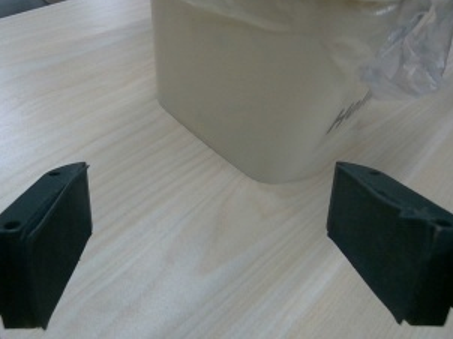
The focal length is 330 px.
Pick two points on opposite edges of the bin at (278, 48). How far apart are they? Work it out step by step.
Actual size ≈ 17.9 cm
Edge pixels: (158, 81), (438, 81)
Size in pixels = 438 - 158 = 280 px
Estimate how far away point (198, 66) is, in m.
0.21
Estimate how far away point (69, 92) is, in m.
0.28
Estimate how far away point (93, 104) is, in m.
0.27
